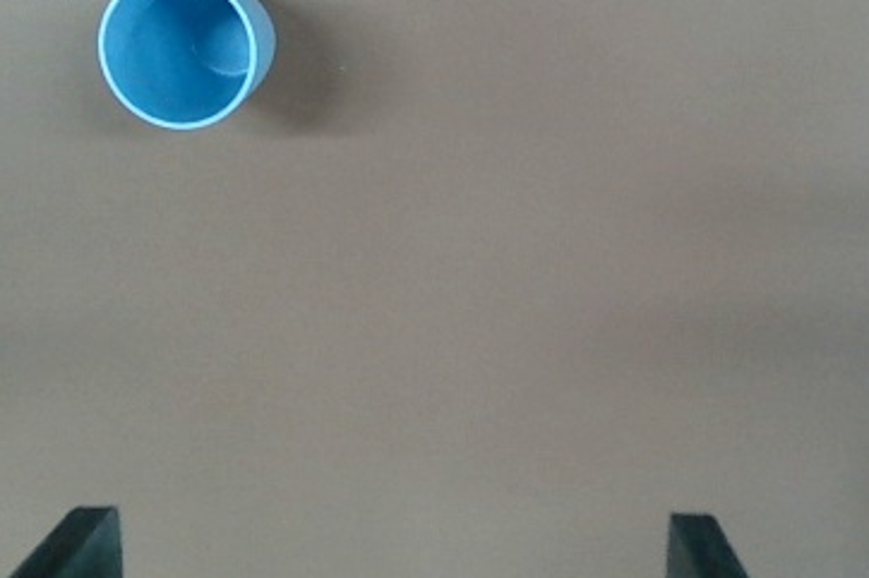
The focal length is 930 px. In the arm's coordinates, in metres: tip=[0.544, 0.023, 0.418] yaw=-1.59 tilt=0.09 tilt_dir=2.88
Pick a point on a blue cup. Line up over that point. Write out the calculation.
Blue cup: pixel (188, 39)
Going straight down, the gripper lands at: (454, 158)
Offset right in the image ~ -0.156 m
Offset up in the image ~ 0.075 m
Image right, in the arm's axes = (cos(yaw), sin(yaw)) = (cos(-1.59), sin(-1.59)) = (-0.019, -1.000)
Image up, in the arm's axes = (-sin(yaw), cos(yaw)) = (1.000, -0.019)
Move = offset right * image right + offset up * image up = -0.156 * (-0.019, -1.000) + 0.075 * (1.000, -0.019) = (0.078, 0.155) m
Target = tip + move = (0.544, 0.023) + (0.078, 0.155) = (0.622, 0.178) m
Distance to move = sqrt(0.078**2 + 0.155**2) = 0.174 m
Lined up to begin with (within 0.02 m)? 0.174 >= 0.02, so no
